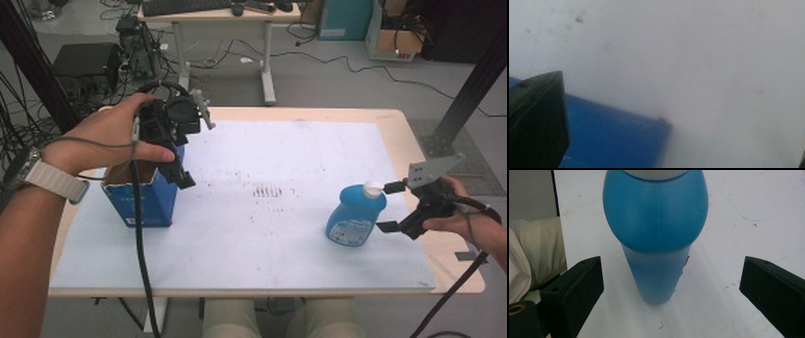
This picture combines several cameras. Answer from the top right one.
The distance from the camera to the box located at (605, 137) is 27.2 centimetres.
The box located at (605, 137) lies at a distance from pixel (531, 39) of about 15.5 centimetres.
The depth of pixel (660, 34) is 33.6 centimetres.
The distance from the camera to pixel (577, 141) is 25.2 centimetres.
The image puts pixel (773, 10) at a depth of 31.5 centimetres.
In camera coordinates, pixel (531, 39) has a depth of 36.0 centimetres.
